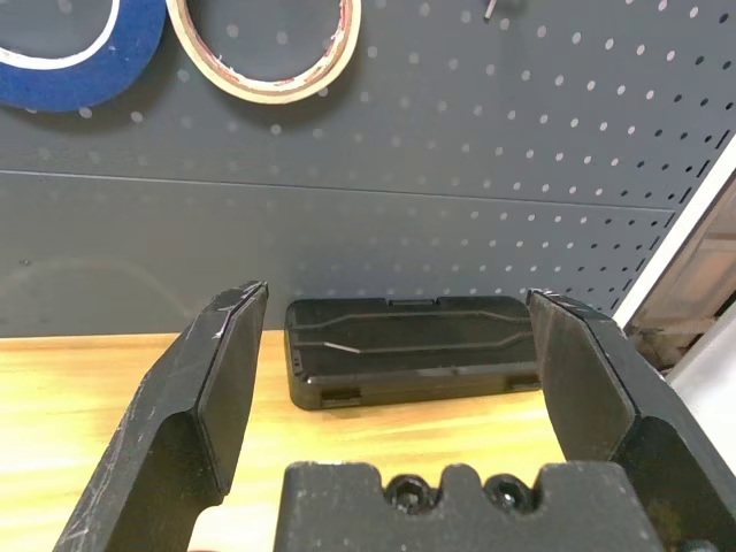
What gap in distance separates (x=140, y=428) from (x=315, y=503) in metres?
0.035

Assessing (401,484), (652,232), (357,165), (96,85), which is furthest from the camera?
(652,232)

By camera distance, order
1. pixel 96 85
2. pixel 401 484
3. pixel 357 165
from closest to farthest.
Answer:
pixel 401 484
pixel 96 85
pixel 357 165

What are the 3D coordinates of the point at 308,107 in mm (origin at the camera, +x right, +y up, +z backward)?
(-30, 100, -265)

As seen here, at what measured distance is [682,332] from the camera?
109.7 cm

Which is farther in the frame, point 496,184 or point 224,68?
point 496,184

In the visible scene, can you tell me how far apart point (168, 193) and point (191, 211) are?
1.7cm

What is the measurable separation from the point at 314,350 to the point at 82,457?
5.98 inches

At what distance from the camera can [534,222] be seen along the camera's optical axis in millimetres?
359

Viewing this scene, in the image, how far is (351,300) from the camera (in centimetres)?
36.4

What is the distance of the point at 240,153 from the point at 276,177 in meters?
0.026

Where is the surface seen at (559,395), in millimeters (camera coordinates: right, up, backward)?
(47, -27, -107)

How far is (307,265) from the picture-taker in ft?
1.101

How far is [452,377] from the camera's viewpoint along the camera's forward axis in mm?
336

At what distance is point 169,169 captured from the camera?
27.1 cm

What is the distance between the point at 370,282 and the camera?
36.0 cm

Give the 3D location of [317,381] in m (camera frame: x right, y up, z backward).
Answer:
(-0.028, -0.068, -0.305)

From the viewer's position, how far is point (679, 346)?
1136 mm

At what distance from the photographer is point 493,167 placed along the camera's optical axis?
32.0 centimetres

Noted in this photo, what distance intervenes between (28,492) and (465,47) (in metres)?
0.350

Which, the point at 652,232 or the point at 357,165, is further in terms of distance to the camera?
the point at 652,232

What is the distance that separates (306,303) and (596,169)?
241 mm

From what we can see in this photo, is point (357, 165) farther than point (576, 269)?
No
